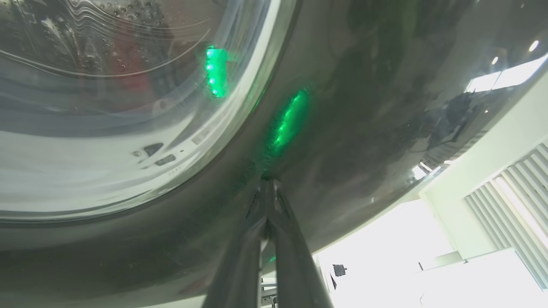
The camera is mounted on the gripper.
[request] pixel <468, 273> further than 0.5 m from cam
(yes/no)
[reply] yes
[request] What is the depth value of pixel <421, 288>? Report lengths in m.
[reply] 1.25 m
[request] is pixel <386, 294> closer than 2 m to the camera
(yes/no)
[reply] yes
